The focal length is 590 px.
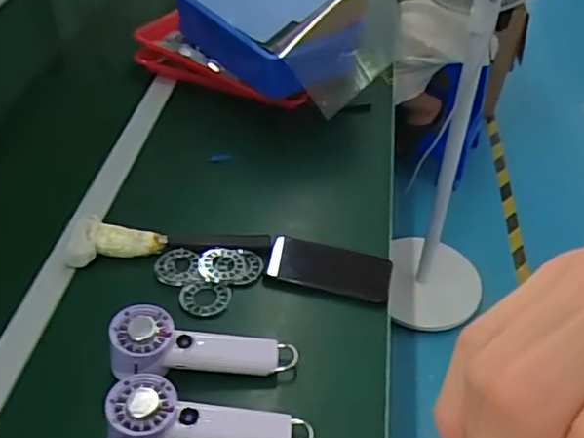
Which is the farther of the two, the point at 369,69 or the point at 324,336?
the point at 369,69

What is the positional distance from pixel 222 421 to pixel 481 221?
1727 mm

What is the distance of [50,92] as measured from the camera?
5.429 feet

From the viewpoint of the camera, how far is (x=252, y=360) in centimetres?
64.2

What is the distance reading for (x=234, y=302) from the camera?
28.40 inches

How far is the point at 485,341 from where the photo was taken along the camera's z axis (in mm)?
142

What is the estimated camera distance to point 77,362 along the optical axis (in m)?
0.749

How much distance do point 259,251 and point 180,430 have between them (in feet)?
0.895

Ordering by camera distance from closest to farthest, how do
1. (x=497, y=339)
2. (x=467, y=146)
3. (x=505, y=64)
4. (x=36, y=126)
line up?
(x=497, y=339) < (x=36, y=126) < (x=467, y=146) < (x=505, y=64)

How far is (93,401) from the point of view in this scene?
746 mm

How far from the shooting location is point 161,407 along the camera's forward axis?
56.6 cm

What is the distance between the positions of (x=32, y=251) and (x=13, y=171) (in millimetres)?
402

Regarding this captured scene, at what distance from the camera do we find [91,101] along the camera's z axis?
1.759m

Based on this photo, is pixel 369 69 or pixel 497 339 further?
pixel 369 69

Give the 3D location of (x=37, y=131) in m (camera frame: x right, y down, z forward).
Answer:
(-0.745, -0.257, 1.775)

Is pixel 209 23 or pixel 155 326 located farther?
pixel 209 23

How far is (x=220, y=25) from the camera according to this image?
0.956 metres

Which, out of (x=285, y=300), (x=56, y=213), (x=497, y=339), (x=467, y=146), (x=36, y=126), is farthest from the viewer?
(x=467, y=146)

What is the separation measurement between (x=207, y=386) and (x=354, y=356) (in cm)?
17.4

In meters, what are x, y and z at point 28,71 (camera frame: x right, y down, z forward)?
(-0.669, -0.375, 1.542)

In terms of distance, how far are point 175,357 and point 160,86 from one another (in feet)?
1.979

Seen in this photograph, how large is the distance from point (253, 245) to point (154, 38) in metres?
0.502

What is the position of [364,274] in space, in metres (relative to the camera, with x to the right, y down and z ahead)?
(0.093, 0.071, 0.755)
